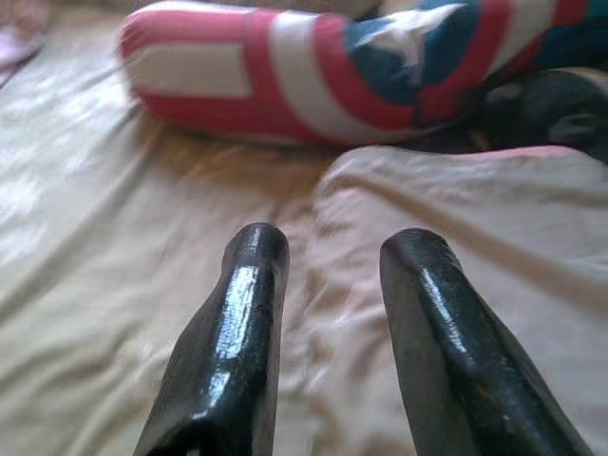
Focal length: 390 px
Prompt: What distance separates the surface at x=481, y=191 from the camera, in cm?
Response: about 43.8 cm

Prompt: In this image, which is closer: the surface at x=364, y=145 or the surface at x=93, y=279?
Response: the surface at x=93, y=279

Prompt: At what distance from the camera does the surface at x=476, y=150 appear, in cm?
Response: about 64.4 cm

Prompt: What distance separates the surface at x=332, y=89 from the surface at x=481, y=191, in cm?
Response: about 26.2 cm

